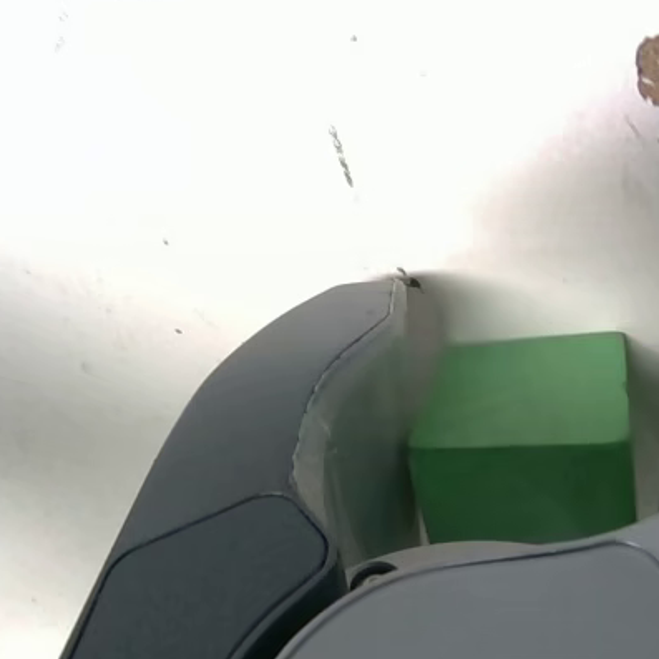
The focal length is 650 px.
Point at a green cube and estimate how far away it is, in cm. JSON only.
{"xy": [522, 439], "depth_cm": 11.4}
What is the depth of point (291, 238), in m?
0.148
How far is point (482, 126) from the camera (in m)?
0.125
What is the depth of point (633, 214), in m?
0.126
